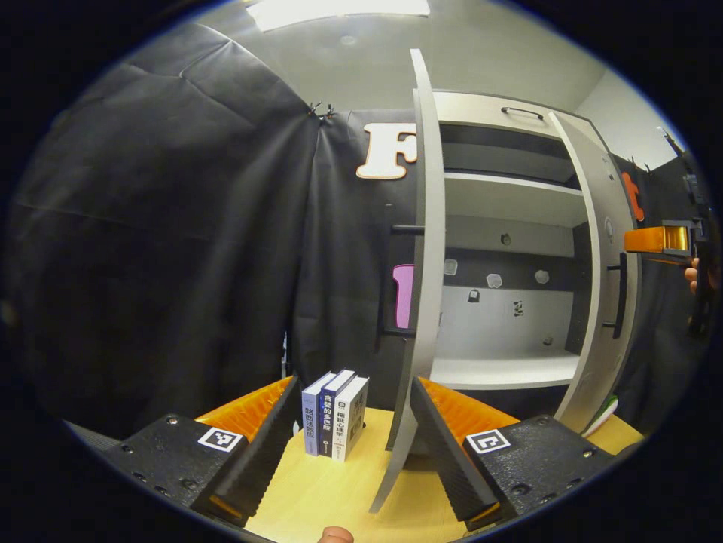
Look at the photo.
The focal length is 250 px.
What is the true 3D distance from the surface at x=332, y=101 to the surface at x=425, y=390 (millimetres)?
1278 mm
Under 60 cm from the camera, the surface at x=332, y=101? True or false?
false
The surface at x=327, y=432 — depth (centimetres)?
44.0 cm
